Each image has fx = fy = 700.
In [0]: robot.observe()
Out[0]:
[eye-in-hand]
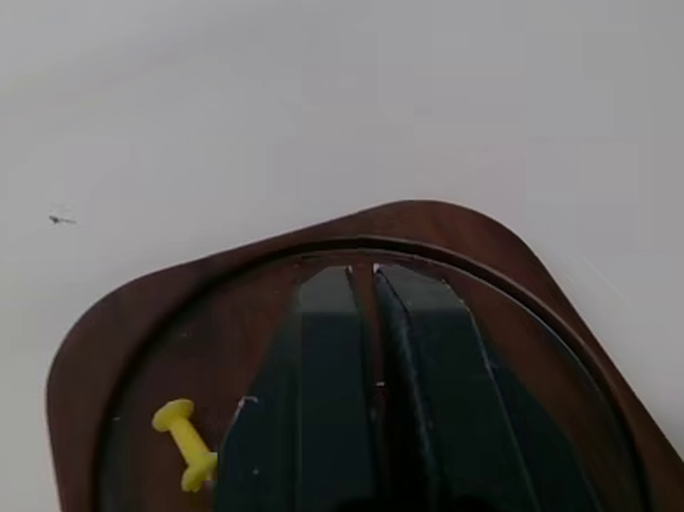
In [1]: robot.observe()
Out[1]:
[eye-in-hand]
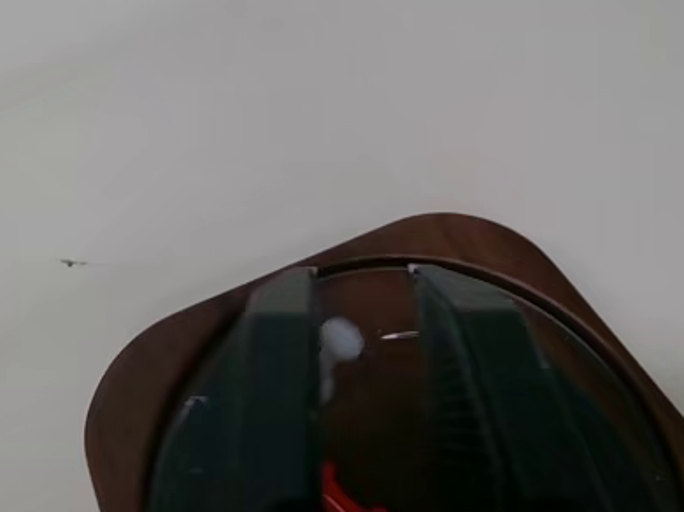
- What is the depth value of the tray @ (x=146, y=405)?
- 117 mm
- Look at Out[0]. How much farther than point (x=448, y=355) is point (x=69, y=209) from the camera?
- 74 mm
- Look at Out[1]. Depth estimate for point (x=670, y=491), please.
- 119 mm
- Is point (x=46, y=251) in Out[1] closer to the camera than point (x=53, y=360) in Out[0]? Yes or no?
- No
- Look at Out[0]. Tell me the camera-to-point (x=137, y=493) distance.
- 102 mm
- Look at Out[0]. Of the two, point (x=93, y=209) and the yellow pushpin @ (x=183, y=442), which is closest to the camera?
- The yellow pushpin @ (x=183, y=442)
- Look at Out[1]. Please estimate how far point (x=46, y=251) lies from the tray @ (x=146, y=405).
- 53 mm
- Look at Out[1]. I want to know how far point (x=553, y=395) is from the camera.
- 70 mm
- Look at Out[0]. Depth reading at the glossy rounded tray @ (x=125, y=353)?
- 114 mm
